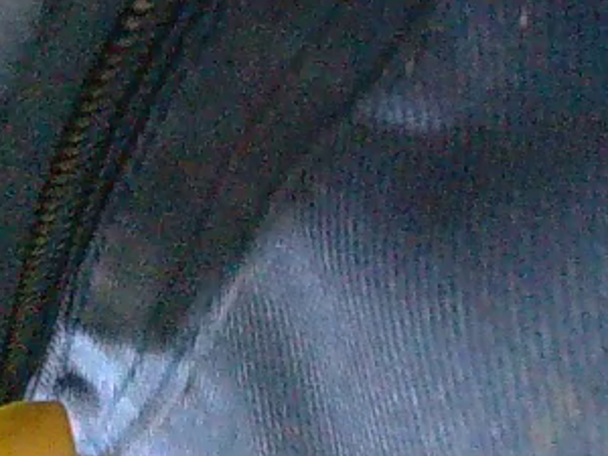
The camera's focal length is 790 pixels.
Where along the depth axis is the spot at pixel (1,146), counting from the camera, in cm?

7.3 cm

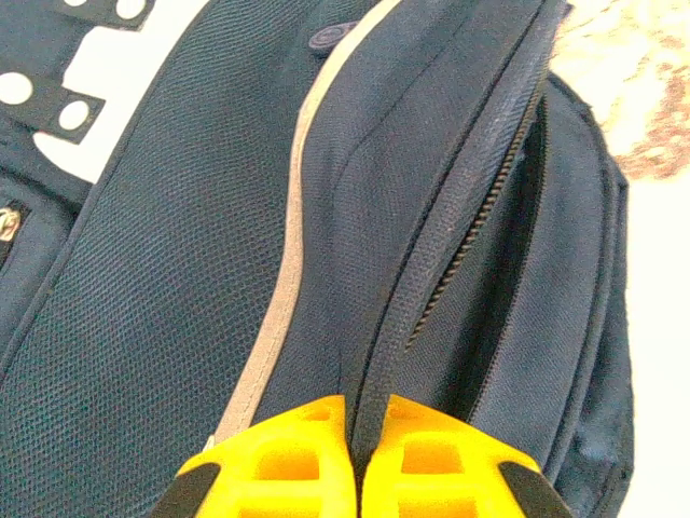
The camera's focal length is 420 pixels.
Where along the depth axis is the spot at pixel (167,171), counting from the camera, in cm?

14.7 cm

